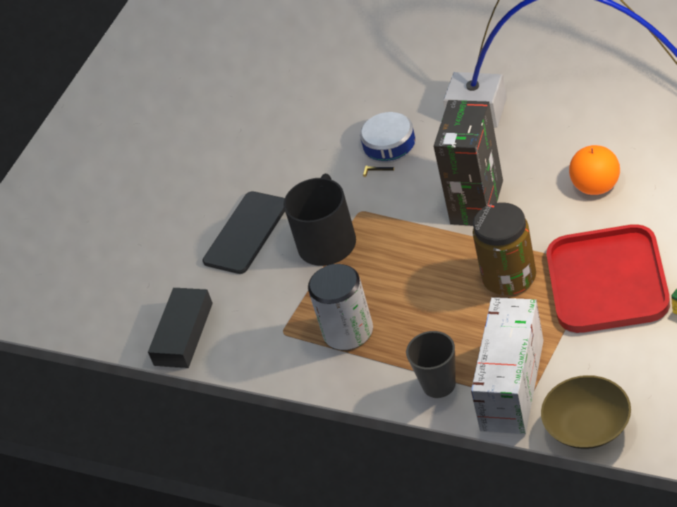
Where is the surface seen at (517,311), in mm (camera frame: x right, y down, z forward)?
(242, 78, 2226)

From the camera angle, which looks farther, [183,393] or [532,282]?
[183,393]

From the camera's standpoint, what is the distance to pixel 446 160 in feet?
7.819

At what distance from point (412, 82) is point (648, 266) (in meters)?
0.576

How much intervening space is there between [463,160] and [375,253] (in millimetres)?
209

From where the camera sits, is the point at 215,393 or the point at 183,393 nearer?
the point at 215,393

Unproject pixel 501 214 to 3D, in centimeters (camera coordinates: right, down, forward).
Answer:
(22.7, -5.5, 231.1)

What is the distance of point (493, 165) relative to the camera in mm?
2459

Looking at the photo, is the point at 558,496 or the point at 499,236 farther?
the point at 558,496

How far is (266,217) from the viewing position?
2564mm

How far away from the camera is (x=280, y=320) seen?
2.423 metres

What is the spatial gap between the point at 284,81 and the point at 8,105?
1.771 meters

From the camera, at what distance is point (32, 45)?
453.5cm

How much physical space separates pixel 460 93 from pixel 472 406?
580 mm

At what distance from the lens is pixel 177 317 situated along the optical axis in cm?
242.4

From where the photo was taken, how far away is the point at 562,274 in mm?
2370

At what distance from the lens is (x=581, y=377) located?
2203mm
